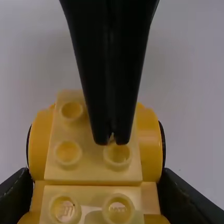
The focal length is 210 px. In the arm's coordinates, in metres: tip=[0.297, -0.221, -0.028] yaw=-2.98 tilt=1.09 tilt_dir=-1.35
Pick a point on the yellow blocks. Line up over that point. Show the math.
Yellow blocks: at (69, 152)
Where the gripper would land: (93, 180)
Error right in the picture ≈ -0.004 m
Error up in the picture ≈ 0.000 m
Picture right, in the arm's axes = (cos(yaw), sin(yaw)) = (cos(-2.98), sin(-2.98)) = (-0.987, -0.161)
Picture up, in the arm's axes = (-sin(yaw), cos(yaw)) = (0.161, -0.987)
Move = error right × picture right + error up × picture up = -0.004 × (-0.987, -0.161) + 0.000 × (0.161, -0.987) = (0.004, 0.001) m
Goal = tip + move = (0.297, -0.221) + (0.004, 0.001) = (0.301, -0.220) m
Distance to move = √(0.004² + 0.001²) = 0.004 m
Lined up to begin with (within 0.02 m)? 0.004 < 0.02, so yes
